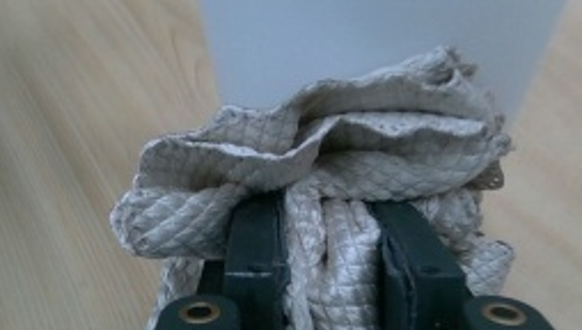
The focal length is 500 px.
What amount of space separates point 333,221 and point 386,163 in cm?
1.6

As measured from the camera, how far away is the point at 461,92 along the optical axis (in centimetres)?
9.1

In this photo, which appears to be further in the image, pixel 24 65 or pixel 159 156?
pixel 24 65

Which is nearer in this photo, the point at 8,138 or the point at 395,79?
the point at 395,79

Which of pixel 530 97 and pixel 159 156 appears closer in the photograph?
pixel 159 156

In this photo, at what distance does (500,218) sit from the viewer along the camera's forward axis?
178 mm

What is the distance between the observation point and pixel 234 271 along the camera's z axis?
74mm

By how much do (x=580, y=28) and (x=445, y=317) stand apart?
0.212 meters

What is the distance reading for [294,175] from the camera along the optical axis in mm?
98

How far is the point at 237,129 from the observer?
95mm

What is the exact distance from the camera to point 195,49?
0.245 metres

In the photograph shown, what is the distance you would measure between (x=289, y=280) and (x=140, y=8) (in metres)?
0.224

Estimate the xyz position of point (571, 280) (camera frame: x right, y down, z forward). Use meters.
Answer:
(0.092, 0.038, 0.162)

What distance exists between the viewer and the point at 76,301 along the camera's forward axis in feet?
0.555

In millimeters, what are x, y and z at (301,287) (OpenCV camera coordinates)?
(2, 21, 85)

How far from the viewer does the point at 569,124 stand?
201 millimetres

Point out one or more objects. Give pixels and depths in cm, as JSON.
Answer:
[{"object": "bunched beige woven cloth", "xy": [333, 168], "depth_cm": 9.9}]
